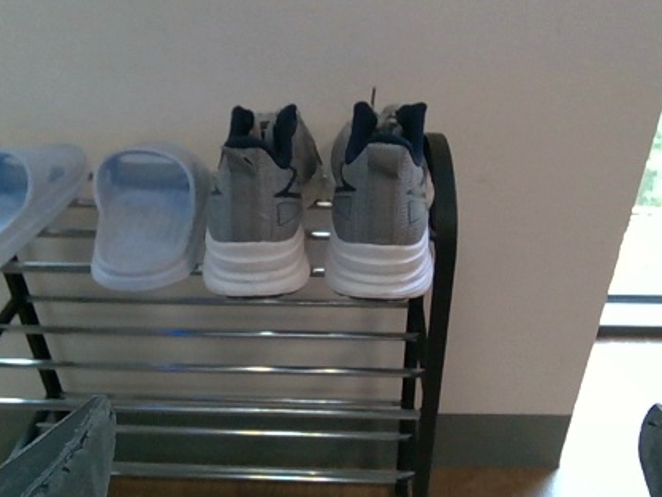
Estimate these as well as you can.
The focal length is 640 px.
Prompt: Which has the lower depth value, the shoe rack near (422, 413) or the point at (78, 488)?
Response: point at (78, 488)

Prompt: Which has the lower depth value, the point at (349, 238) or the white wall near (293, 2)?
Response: point at (349, 238)

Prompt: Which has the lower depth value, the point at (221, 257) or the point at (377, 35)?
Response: point at (221, 257)

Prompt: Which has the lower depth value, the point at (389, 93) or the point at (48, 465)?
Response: point at (48, 465)

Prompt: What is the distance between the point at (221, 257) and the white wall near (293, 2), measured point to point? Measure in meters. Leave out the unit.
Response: 0.225

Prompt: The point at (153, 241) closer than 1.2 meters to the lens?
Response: yes

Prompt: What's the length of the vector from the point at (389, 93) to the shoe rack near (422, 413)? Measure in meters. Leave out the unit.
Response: 0.282

